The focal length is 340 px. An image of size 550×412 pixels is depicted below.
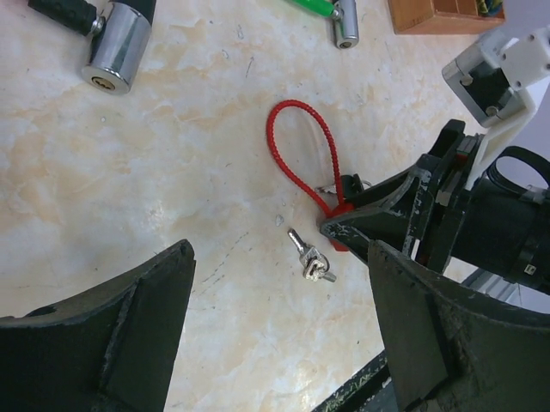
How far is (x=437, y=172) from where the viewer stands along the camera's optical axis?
0.185 metres

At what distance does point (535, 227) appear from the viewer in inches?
7.34

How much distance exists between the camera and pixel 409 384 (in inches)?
3.93

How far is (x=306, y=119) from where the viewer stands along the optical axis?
0.968 feet

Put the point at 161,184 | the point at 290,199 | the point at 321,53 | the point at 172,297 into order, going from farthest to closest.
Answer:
the point at 321,53, the point at 290,199, the point at 161,184, the point at 172,297

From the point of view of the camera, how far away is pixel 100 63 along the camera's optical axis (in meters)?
0.164

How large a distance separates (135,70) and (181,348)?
164 millimetres

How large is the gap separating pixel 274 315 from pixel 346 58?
261mm

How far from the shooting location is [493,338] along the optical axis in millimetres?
60

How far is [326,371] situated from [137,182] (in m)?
0.225

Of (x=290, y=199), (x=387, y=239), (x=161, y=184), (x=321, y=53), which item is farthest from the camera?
(x=321, y=53)

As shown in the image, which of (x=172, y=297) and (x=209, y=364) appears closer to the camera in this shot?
(x=172, y=297)

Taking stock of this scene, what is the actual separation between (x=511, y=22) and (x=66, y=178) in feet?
2.646

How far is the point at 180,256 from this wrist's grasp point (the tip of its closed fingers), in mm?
44

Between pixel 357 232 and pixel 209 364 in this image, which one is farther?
pixel 357 232

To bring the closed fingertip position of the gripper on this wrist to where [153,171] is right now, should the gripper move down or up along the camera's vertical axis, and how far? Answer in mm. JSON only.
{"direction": "up", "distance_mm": 40}

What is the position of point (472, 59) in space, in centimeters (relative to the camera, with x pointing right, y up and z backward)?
(9.3, 7.1, -16.0)

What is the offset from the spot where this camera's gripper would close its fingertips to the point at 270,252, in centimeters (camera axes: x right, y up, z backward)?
(-0.8, -1.6, -10.9)

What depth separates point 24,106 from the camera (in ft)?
0.526

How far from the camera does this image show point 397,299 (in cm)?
11.0

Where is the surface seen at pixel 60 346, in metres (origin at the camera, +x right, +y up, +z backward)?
(-0.039, -0.025, -0.060)

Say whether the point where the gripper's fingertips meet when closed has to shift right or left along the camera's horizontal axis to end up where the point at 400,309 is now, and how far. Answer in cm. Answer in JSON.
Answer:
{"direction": "right", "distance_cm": 3.8}

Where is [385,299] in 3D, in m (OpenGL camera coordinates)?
(0.039, -0.034, -0.122)

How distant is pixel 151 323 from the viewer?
10.1 centimetres

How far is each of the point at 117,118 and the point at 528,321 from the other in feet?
0.658

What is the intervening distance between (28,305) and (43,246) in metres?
0.028

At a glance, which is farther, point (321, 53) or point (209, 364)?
point (321, 53)
